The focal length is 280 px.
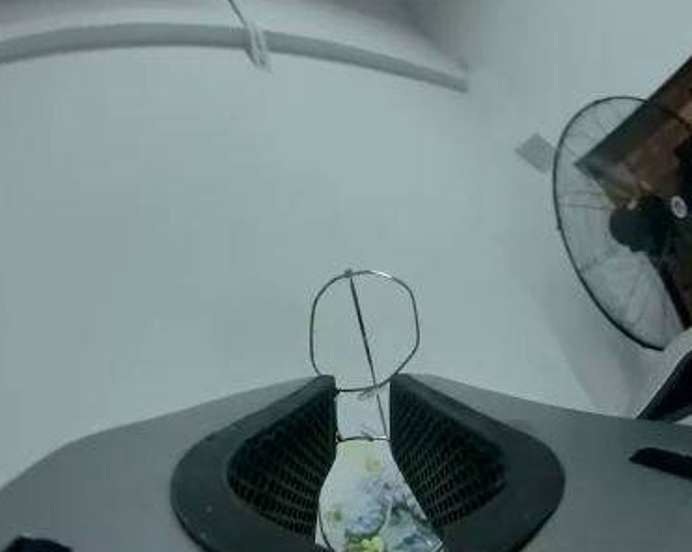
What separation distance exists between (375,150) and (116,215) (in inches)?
25.68

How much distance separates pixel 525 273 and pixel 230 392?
80.8 centimetres

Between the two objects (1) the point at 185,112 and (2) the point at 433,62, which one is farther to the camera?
(2) the point at 433,62

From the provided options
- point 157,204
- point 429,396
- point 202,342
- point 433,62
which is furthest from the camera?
point 433,62

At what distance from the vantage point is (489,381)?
0.535m

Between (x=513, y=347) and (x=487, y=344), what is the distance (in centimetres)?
8.8

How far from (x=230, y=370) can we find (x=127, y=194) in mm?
357

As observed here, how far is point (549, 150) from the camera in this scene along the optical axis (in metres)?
1.151

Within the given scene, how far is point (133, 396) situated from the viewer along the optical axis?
0.315m

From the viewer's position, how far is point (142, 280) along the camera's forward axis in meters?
0.381

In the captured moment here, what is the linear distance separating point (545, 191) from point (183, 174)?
1.493 metres

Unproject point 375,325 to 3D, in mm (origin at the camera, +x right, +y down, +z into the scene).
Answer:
(53, 89, 501)

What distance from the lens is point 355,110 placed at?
0.821m

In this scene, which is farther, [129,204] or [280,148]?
[280,148]

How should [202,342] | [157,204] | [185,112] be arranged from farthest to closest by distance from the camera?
[185,112]
[157,204]
[202,342]

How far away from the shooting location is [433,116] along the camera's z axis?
3.377 ft

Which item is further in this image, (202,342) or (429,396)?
(202,342)

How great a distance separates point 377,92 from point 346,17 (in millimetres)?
555

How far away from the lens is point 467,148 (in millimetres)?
1003

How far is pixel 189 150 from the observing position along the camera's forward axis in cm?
51.2

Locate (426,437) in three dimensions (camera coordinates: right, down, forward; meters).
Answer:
(0.026, 0.055, 0.089)

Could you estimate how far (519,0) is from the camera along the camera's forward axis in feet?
3.220

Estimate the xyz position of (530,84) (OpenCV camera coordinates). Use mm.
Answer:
(1003, -1008, 1138)
